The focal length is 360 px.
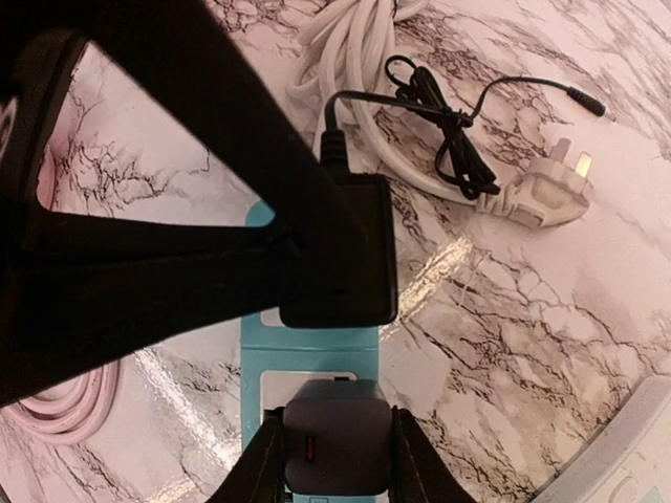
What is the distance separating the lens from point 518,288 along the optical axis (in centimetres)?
15.1

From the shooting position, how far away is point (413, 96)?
154 mm

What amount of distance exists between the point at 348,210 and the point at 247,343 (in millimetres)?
79

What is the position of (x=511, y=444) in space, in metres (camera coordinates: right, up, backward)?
(0.084, -0.090, -0.135)

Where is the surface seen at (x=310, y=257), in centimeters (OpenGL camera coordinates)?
(-0.3, -0.1, -6.2)

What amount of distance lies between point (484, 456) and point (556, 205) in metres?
0.12

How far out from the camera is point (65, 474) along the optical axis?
139 millimetres

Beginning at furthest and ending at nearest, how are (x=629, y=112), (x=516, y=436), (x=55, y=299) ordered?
(x=629, y=112)
(x=516, y=436)
(x=55, y=299)

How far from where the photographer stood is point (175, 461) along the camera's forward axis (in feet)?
0.46

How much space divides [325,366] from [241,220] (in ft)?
0.27

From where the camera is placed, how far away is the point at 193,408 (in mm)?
146

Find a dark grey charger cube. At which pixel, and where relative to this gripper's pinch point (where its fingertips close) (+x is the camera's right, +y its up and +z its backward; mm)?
(336, 440), offset (1, 4, 11)

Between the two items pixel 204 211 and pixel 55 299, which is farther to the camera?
pixel 204 211

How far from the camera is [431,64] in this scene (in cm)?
18.0

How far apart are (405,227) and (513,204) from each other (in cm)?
5.0

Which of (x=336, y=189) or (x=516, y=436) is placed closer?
(x=336, y=189)

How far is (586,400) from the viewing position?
0.14 m

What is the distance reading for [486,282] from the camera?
0.499ft
